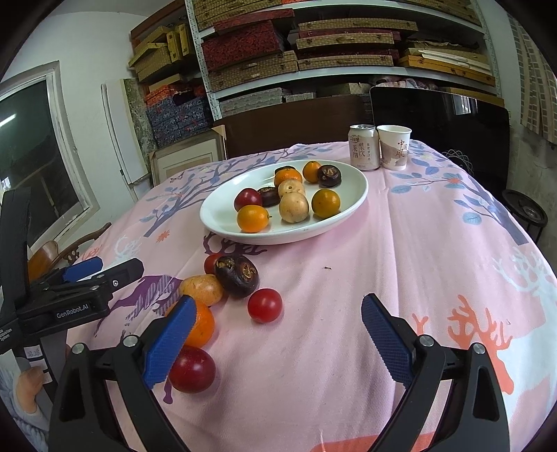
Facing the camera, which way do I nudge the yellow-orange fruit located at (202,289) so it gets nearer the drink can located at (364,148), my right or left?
Left

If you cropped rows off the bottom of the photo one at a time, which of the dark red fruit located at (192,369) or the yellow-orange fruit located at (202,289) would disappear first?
The dark red fruit

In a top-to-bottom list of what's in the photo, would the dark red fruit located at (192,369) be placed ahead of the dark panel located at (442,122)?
No

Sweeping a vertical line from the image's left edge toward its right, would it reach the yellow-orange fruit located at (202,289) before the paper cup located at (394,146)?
Yes

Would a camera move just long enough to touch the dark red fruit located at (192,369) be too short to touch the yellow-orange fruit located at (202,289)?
Yes

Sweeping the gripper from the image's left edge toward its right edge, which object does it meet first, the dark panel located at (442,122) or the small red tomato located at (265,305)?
The small red tomato

